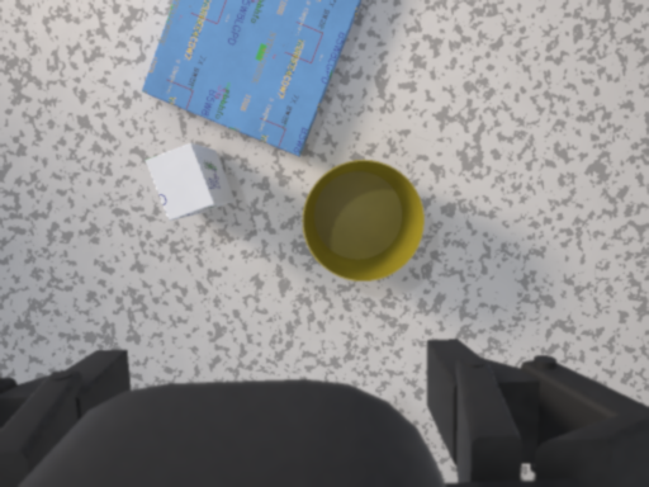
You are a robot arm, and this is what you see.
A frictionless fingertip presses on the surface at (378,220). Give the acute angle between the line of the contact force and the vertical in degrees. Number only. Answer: 0
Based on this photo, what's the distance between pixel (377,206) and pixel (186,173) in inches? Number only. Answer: 6.9
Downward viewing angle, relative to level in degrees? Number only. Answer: 83
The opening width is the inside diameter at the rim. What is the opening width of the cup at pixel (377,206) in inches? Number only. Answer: 3.7
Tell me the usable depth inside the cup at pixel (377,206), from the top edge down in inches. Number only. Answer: 2.9
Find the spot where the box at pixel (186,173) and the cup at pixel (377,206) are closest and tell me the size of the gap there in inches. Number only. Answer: 2.7
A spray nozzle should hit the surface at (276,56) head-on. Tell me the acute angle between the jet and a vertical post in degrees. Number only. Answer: 0
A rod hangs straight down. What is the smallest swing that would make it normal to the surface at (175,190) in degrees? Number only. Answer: 0
